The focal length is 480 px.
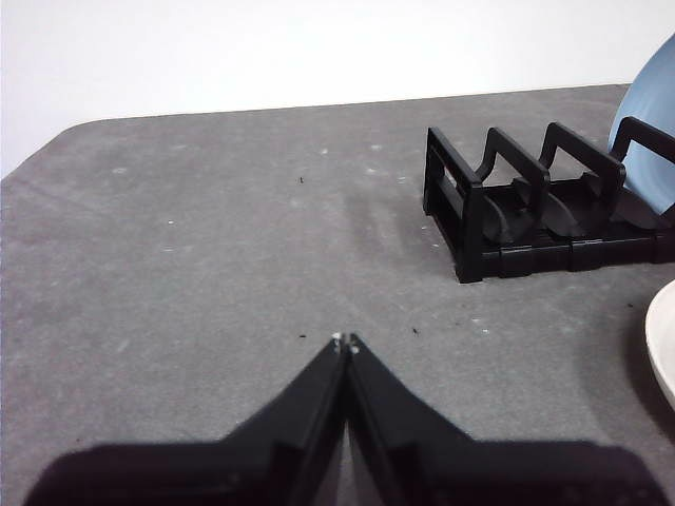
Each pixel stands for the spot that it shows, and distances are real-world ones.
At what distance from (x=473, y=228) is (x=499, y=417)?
128 millimetres

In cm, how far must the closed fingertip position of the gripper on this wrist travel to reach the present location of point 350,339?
0.5

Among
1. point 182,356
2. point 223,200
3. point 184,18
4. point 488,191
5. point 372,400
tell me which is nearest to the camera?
point 372,400

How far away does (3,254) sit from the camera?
408mm

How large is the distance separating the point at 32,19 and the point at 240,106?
29.9 centimetres

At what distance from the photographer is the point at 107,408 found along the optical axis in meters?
0.27

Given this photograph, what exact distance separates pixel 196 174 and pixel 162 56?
0.900ft

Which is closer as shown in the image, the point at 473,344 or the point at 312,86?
the point at 473,344

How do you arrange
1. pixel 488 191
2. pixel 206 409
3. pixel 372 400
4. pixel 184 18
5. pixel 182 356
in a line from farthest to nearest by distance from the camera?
pixel 184 18 → pixel 488 191 → pixel 182 356 → pixel 206 409 → pixel 372 400

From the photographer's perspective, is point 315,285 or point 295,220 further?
point 295,220

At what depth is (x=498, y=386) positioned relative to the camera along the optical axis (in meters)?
0.27

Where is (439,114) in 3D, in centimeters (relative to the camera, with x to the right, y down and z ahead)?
(13.3, -19.8, 68.2)

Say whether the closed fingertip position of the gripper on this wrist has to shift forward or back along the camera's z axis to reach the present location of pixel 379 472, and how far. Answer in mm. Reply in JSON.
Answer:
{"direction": "back", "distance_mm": 54}

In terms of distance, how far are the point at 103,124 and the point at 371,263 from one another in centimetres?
54.2

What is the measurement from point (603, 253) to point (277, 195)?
29.5cm

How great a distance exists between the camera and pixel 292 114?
2.343 ft

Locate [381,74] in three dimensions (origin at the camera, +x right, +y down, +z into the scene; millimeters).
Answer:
(55, -278, 743)

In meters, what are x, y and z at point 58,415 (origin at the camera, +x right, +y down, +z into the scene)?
(-0.157, 0.089, 0.264)

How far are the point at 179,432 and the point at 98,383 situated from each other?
0.07 metres

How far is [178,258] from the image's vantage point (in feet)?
1.28

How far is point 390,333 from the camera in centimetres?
30.8

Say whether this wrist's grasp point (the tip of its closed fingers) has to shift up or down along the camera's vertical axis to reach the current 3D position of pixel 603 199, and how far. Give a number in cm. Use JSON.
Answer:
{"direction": "up", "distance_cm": 6.5}

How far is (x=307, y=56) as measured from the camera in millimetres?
720

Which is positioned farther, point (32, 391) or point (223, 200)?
point (223, 200)

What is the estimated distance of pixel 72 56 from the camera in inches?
27.02

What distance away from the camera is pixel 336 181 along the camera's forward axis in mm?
506

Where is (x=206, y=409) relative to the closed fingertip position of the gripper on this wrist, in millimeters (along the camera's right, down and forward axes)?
(-76, 59, 130)
